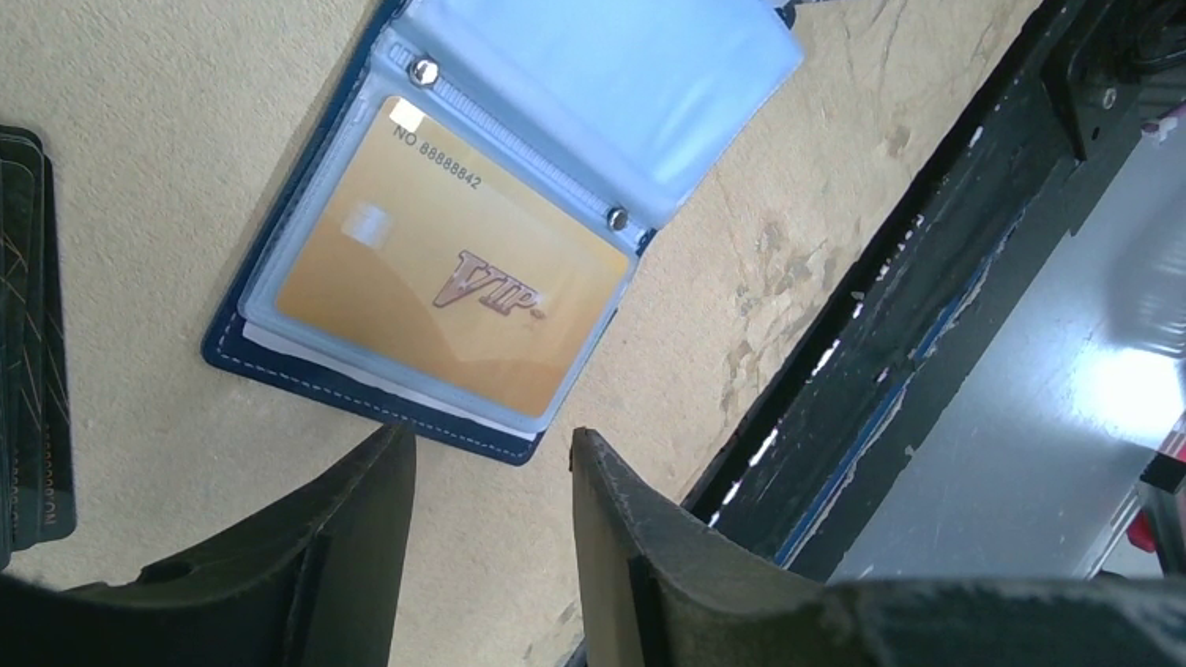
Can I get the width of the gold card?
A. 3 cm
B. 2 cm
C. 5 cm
C
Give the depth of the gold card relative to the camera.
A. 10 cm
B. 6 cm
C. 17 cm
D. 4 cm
C
